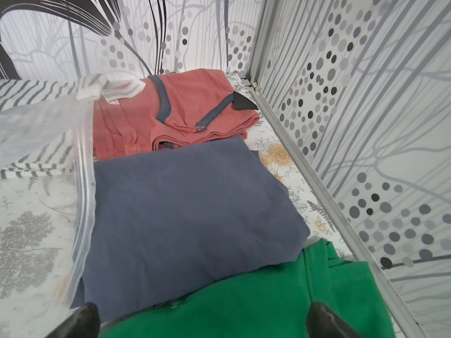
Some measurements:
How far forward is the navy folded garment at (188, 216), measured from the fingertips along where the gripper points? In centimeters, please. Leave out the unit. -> 13.7
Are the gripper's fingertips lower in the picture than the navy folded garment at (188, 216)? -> yes
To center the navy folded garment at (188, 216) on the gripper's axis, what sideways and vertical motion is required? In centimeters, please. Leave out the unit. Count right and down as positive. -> [-1.8, 4.1]
